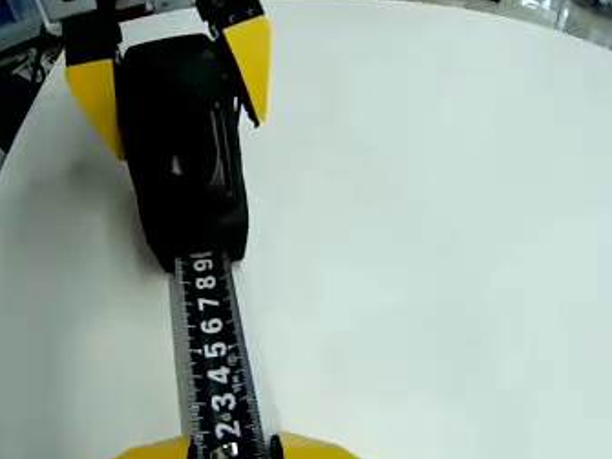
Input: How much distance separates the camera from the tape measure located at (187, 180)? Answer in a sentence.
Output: The distance between the lens and the tape measure located at (187, 180) is 5.4in.
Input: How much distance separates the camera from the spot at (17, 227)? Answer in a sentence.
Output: The distance between the lens and the spot at (17, 227) is 6.9in.
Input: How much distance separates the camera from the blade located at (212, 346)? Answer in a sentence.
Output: The distance between the lens and the blade located at (212, 346) is 5.0in.
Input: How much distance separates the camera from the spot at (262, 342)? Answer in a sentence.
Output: The distance between the lens and the spot at (262, 342) is 5.8in.
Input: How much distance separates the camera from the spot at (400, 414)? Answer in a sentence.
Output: The distance between the lens and the spot at (400, 414) is 5.2in.
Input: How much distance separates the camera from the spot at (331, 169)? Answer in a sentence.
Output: The distance between the lens and the spot at (331, 169) is 8.7in.
